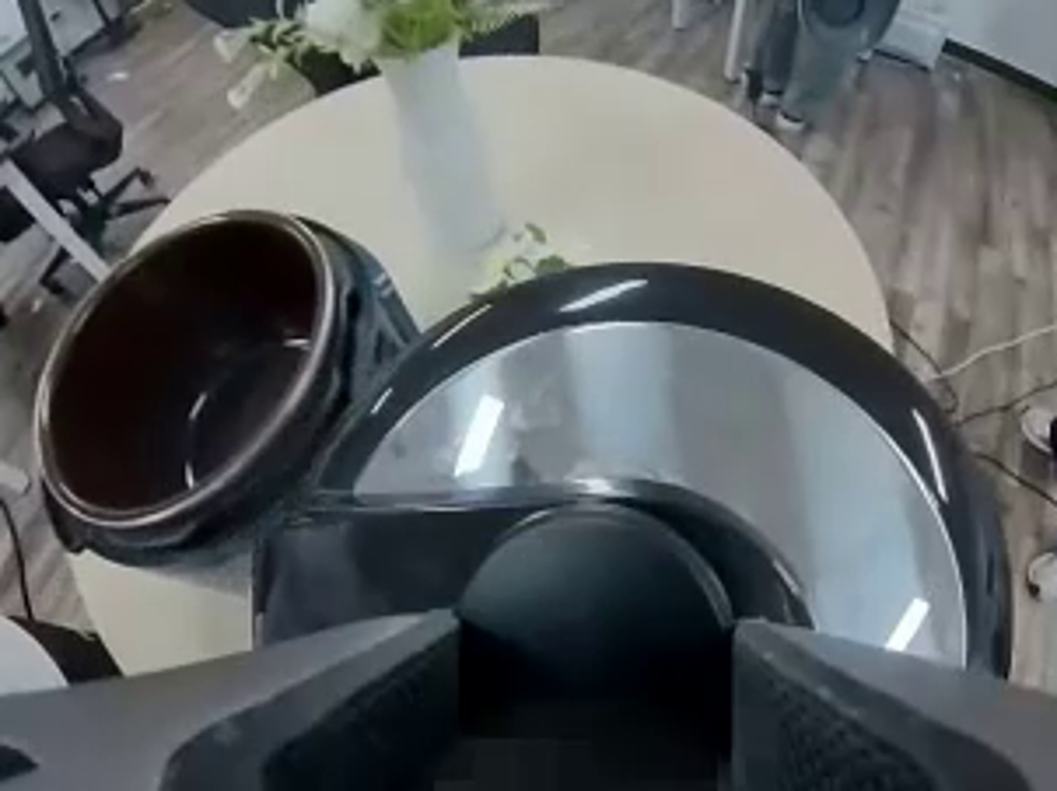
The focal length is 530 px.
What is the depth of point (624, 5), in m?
2.442
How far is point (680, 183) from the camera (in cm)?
64.1
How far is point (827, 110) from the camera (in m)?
1.974
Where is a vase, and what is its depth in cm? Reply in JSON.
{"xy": [439, 138], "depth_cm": 46.3}
